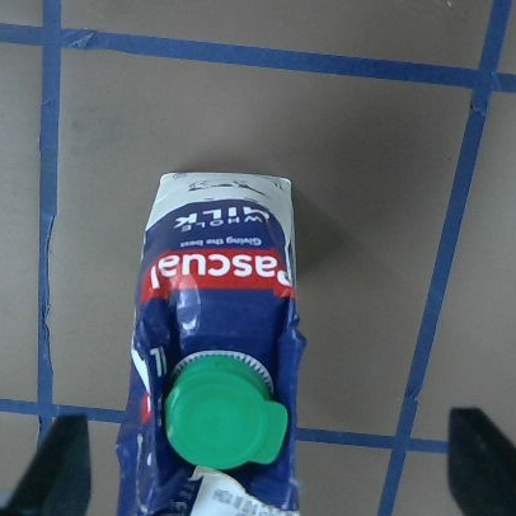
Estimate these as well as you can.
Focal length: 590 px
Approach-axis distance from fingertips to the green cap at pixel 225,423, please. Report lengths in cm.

About 0.6 cm along the axis.

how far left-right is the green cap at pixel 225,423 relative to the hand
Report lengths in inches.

It comes to 0.4 in to the left.

